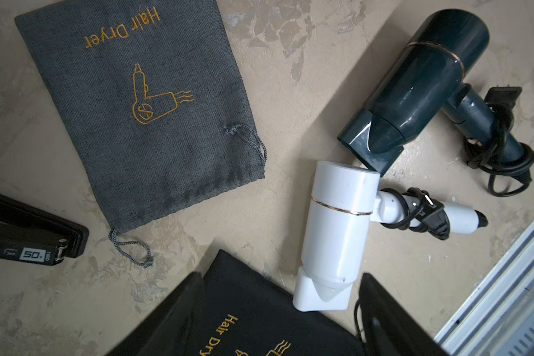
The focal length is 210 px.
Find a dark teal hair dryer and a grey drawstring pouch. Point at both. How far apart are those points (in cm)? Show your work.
Dark teal hair dryer: pixel (423, 86), depth: about 20.1 cm
Grey drawstring pouch: pixel (130, 49), depth: about 23.2 cm
Offset across the image: about 30.9 cm
Depth offset = 23.2 - 20.1 = 3.1 cm
Total distance = sqrt(offset across the image^2 + depth offset^2) = sqrt(30.9^2 + 3.1^2) = 31.1 cm
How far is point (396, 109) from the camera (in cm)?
20.5
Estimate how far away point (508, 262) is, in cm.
29.1
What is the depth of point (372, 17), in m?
0.25
